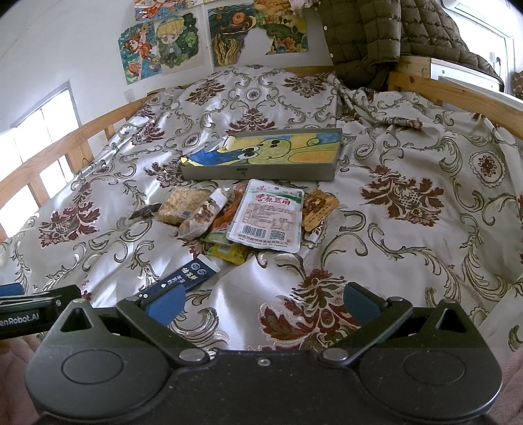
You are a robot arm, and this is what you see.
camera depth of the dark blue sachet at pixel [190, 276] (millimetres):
306
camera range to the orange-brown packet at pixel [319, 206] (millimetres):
361
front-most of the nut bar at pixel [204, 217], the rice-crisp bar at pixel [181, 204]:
nut bar
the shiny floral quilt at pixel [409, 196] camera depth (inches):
14.2
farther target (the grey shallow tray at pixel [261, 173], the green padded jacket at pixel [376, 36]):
green padded jacket
